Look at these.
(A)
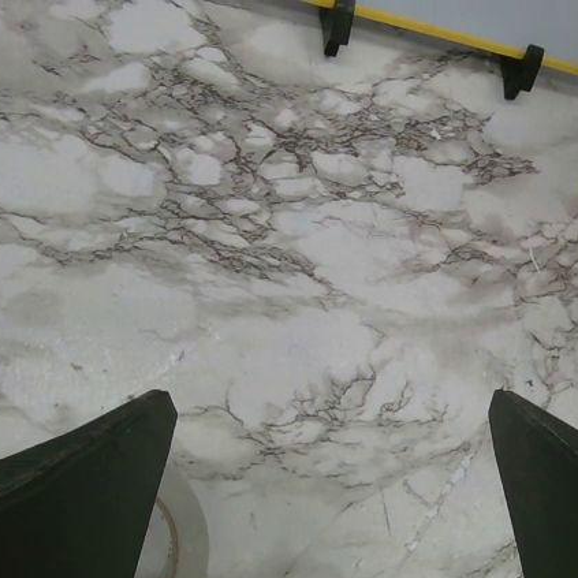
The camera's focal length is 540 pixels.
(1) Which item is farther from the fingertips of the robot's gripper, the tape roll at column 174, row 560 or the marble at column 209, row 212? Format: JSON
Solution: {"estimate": "marble"}
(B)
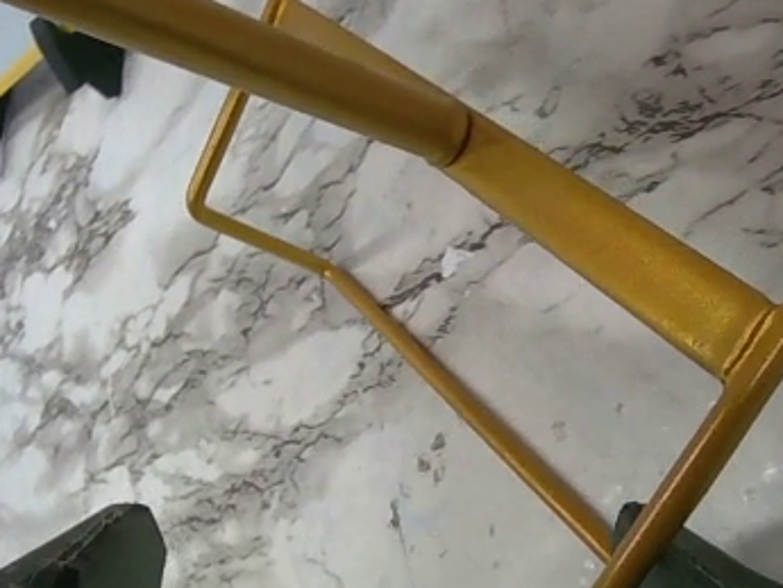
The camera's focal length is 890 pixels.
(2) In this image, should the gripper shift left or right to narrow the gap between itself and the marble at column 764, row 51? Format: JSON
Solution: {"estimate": "right"}
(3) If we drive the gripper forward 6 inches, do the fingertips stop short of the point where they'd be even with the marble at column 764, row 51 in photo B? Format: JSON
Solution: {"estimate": false}
